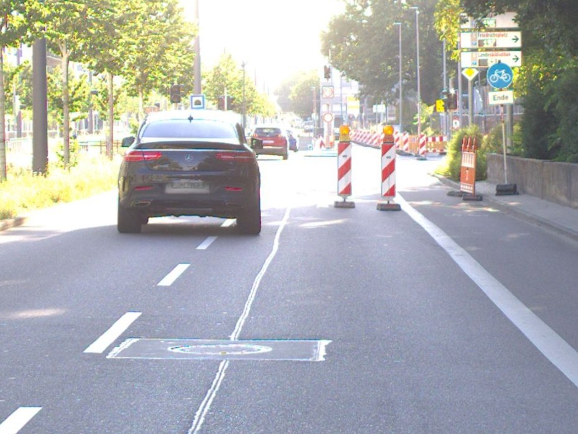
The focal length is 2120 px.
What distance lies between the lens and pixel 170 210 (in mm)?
29051

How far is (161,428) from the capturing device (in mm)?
10897

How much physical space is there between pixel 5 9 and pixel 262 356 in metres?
26.1

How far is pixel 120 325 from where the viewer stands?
53.5 feet

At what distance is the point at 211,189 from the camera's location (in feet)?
93.6

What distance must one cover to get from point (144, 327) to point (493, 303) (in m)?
3.98

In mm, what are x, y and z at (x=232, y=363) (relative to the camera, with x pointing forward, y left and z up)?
(13974, 368, -951)

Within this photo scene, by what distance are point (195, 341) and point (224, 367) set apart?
73.6 inches

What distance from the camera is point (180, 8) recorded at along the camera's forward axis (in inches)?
2359

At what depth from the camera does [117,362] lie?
1386cm

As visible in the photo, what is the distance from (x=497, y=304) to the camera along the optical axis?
18.8m

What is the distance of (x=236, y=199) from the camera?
2860 centimetres

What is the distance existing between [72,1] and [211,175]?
12.4 m

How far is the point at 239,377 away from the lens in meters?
13.1

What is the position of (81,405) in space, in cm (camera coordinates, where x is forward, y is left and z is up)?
(1170, 114, -103)

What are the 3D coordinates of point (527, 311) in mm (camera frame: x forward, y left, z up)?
(18093, -2038, -804)

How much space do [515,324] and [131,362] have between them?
4212mm
